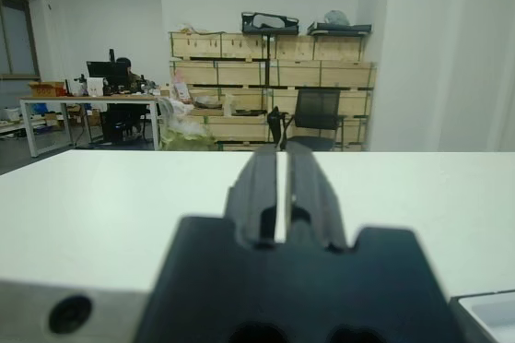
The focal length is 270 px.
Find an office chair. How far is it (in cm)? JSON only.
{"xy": [311, 114], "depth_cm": 242.6}
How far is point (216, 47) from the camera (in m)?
2.680
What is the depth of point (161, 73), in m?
3.816
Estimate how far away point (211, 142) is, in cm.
230.3
